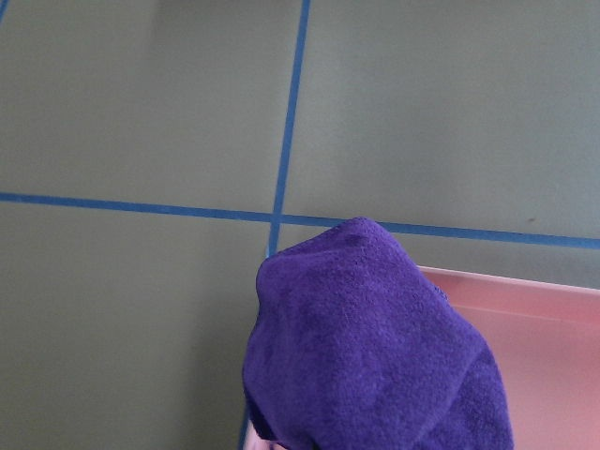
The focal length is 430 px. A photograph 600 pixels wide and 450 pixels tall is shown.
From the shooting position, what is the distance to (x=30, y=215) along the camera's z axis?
0.476m

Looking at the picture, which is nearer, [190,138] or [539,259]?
[539,259]

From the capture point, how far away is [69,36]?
546mm

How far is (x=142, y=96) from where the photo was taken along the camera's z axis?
1.678 feet

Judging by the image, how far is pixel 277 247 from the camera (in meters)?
0.447

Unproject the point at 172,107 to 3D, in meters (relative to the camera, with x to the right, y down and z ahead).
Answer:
(-0.149, -0.135, 0.504)

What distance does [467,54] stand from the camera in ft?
1.636

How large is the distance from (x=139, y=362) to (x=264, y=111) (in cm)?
29.7

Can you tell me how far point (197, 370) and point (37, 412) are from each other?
159mm

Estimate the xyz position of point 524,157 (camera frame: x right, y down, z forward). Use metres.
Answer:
(0.236, -0.070, 0.458)

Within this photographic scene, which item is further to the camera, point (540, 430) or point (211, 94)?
point (211, 94)

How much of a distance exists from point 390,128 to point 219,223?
8.38 inches

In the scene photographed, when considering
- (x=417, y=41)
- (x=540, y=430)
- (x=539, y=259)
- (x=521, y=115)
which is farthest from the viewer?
(x=417, y=41)

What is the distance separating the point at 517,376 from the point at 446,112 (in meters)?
0.279

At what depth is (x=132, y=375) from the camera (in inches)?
16.53

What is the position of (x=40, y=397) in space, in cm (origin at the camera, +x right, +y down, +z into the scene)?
(-25.3, 16.9, 41.9)

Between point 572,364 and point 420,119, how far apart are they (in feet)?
0.927

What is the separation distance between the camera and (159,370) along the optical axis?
420 mm

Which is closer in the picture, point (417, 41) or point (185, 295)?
point (185, 295)

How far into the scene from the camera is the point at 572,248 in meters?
0.427

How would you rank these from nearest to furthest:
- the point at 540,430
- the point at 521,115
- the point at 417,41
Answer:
the point at 540,430, the point at 521,115, the point at 417,41

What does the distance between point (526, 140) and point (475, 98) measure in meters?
0.070

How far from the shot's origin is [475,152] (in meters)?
0.464
